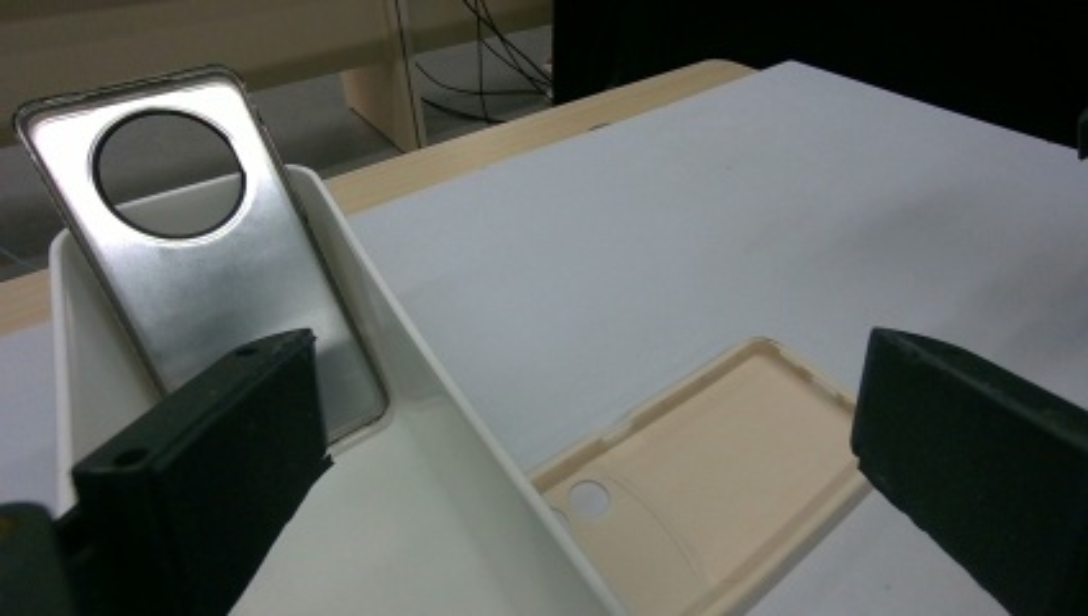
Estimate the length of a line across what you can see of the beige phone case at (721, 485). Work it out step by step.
Real span ≈ 8.5 cm
Endpoints: (662, 395), (780, 573)
Span in pixels = √((780 − 662)² + (573 − 395)²) = 214 px
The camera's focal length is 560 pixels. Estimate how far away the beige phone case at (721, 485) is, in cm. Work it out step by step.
Depth = focal length × real span / span in pixels = 560 × 8.5 / 214 = 22.2 cm
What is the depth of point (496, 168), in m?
0.440
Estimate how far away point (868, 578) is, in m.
0.207
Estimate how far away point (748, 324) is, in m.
0.309
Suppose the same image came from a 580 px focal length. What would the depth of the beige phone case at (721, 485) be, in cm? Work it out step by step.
Depth = focal length × real span / span in pixels = 580 × 8.5 / 214 = 23.0 cm
